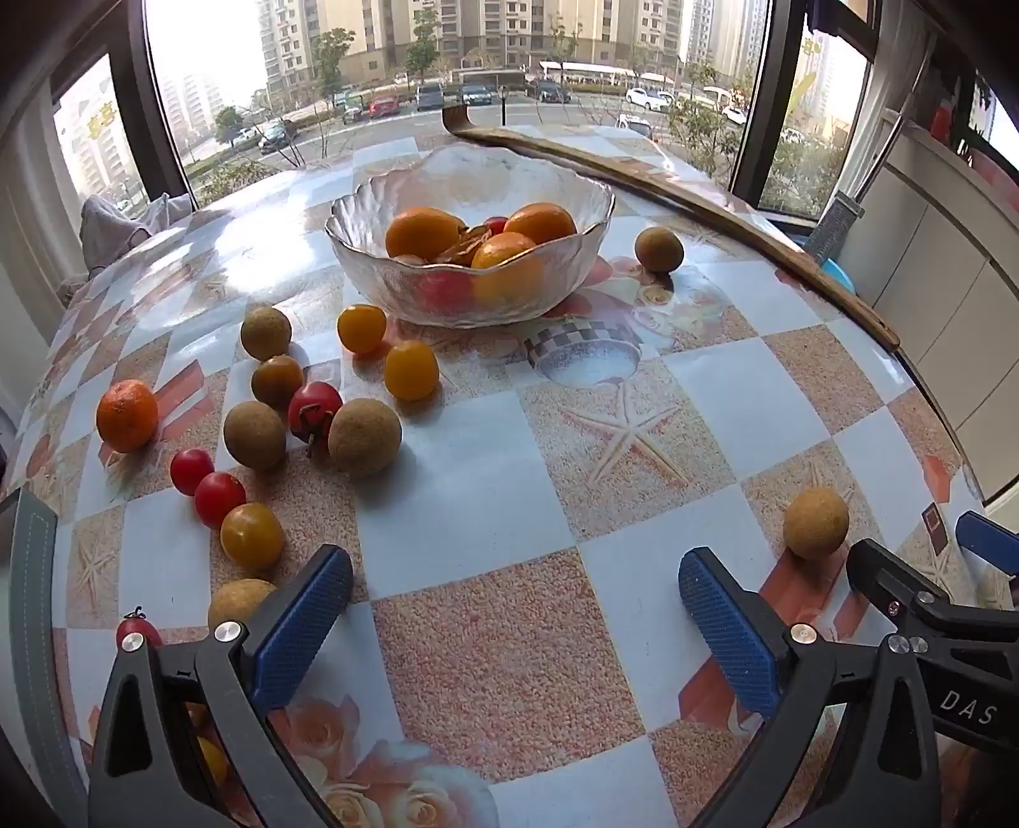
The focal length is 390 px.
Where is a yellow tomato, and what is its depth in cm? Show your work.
Pixel: (412, 366)
Opposite edges: (411, 341), (411, 400)
Apparent span = 400 − 341 = 59 px
Physical span ≈ 2.2 cm
Distance = focal length × physical span / apparent span = 390 × 2.2 / 59 = 14.5 cm
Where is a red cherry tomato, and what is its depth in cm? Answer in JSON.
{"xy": [221, 493], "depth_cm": 10.7}
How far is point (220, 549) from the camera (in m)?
0.113
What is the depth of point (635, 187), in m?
0.258
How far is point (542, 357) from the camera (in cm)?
15.9
